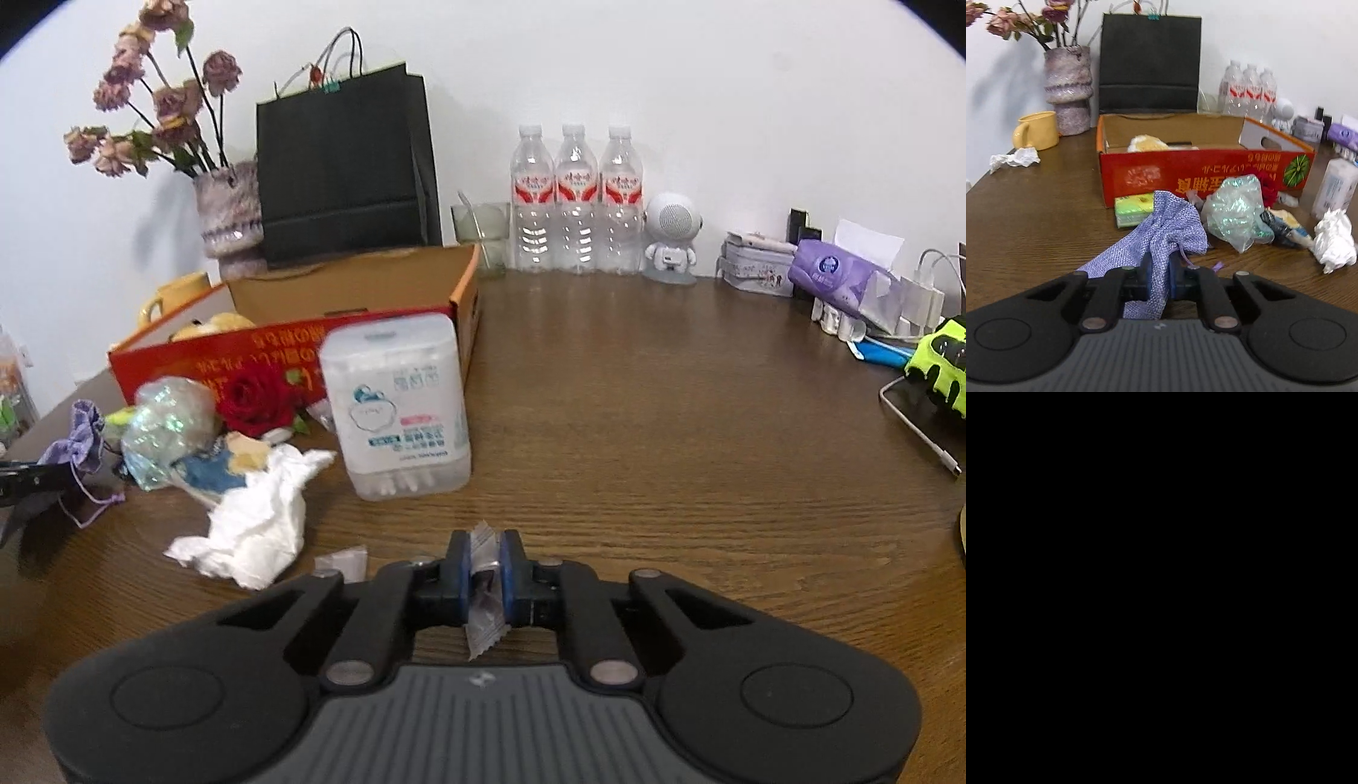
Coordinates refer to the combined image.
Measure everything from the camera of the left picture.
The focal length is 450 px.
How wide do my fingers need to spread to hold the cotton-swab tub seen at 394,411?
6.3 cm
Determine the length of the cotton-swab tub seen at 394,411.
9.2 cm
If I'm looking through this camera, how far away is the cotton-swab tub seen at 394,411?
20.3 cm
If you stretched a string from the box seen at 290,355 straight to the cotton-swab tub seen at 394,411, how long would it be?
13.9 cm
